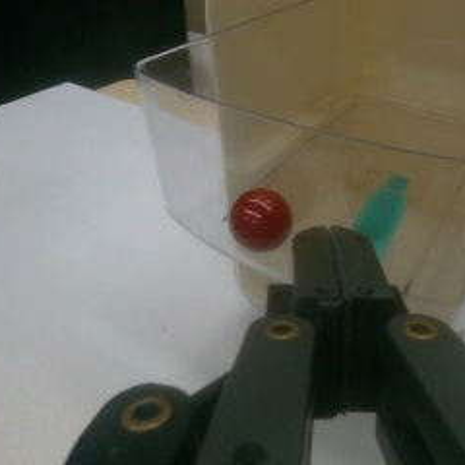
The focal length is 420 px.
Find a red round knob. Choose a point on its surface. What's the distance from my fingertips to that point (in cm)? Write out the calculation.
Where the fingertips would meet: pixel (323, 257), depth ≈ 11.2 cm
Red round knob: pixel (260, 217), depth ≈ 9.0 cm
Ahead = object depth - fingertip depth = 9.0 - 11.2 = -2.2 cm
Right of the fingertips ≈ -1.5 cm
Down from the fingertips ≈ -1.0 cm
Distance = √(ahead² + right² + down²) = √((-2.2)² + (-1.5)² + (-1.0)²) = 2.8 cm
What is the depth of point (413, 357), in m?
0.063
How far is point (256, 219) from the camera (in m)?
0.090
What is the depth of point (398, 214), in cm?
8.6
